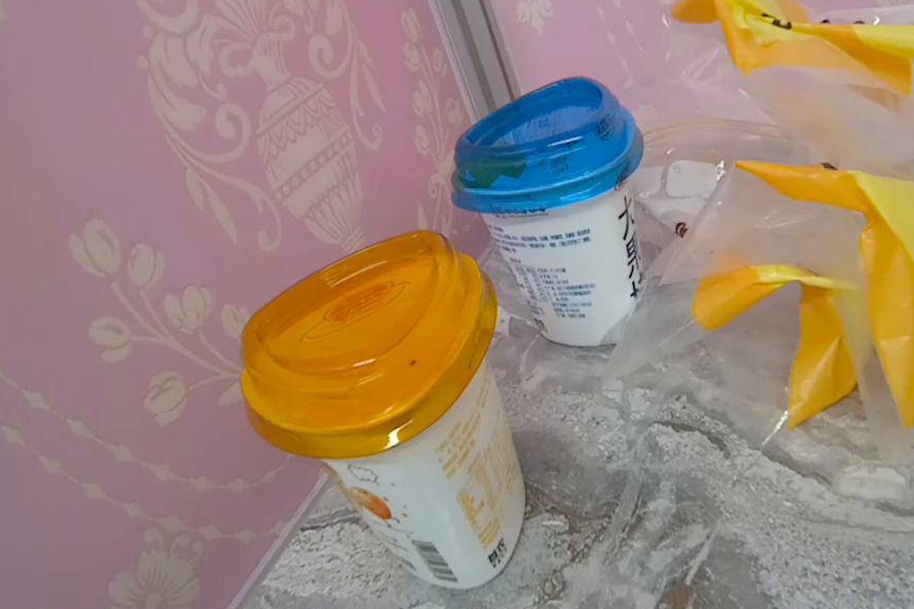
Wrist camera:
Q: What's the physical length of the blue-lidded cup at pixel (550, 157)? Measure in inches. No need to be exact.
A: I'd put the blue-lidded cup at pixel (550, 157) at 5 in.
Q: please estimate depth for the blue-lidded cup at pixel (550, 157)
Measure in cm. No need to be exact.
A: Close to 32 cm.
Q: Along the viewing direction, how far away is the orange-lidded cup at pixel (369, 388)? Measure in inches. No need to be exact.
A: The orange-lidded cup at pixel (369, 388) sits about 9 in away.
